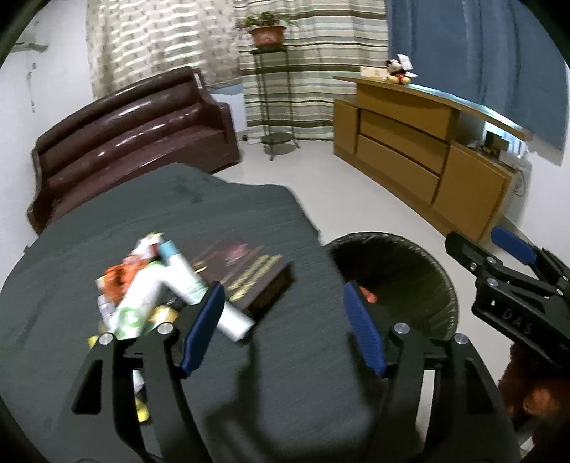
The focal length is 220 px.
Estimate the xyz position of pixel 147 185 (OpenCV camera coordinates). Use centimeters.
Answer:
(-30.4, -9.8, 40.8)

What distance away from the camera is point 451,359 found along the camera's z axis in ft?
0.17

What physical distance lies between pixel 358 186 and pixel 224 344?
1339 mm

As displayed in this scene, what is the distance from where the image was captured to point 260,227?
0.793 feet

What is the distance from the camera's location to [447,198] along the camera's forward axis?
0.82 meters

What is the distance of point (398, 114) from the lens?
890 millimetres

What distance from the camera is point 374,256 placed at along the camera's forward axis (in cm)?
35.7

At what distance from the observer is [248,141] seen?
2.12 m

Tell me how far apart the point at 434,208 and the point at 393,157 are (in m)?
0.37

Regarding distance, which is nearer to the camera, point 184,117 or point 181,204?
point 181,204

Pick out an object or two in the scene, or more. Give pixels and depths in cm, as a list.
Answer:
- dark table (292,385): 11.9 cm
- dark box (249,274): 16.1 cm
- bin (403,271): 33.9 cm
- brown leather sofa (125,135): 139.9 cm
- plant stand (271,89): 164.4 cm
- wooden cabinet (420,150): 87.8 cm

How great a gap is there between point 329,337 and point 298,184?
1325mm

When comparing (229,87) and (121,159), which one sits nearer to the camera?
(121,159)

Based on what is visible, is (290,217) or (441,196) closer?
(290,217)

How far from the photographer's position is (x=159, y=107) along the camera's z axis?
1490 mm

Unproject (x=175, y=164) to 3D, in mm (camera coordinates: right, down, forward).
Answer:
(-269, -160, 470)

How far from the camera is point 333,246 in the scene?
343mm

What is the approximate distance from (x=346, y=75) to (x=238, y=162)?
1.19m
